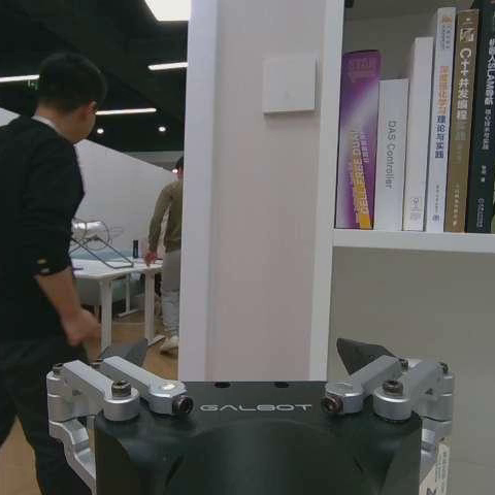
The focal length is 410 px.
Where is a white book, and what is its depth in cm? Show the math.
Pixel: (392, 154)
Endpoints: (377, 154), (405, 155)
Apparent size = √((405 − 377)² + (155 − 154)²) = 28 px
Physical size ≈ 3.0 cm
Distance = focal length × physical size / apparent size = 410 × 3.0 / 28 = 43.9 cm
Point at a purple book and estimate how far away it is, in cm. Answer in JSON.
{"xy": [359, 139], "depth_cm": 46.5}
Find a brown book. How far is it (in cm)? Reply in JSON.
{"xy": [458, 114], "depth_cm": 42.9}
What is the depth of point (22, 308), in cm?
117.1
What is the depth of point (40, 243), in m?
1.124
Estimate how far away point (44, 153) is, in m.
1.154
